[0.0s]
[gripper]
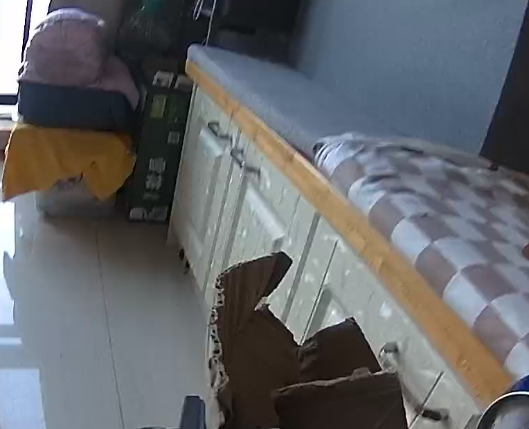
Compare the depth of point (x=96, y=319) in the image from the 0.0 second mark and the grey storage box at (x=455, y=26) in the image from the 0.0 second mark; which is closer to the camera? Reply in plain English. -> The grey storage box at (x=455, y=26) in the image from the 0.0 second mark is closer.
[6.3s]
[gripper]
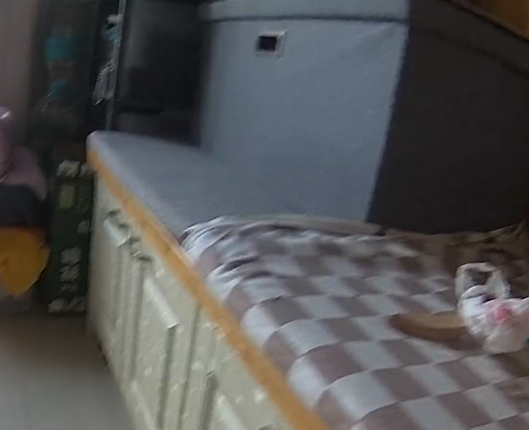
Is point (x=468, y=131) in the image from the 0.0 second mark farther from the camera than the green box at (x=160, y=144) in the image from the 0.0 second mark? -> no
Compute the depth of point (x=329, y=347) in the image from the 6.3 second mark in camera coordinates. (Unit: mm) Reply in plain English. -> Estimated at 406mm.
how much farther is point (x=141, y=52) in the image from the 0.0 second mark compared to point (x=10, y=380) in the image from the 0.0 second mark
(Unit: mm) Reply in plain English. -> Close to 751mm.
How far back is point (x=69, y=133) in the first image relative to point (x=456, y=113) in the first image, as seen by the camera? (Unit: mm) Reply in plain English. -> I'd say 547mm.
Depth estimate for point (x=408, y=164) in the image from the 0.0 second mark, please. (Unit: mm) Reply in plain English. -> 556mm from the camera.
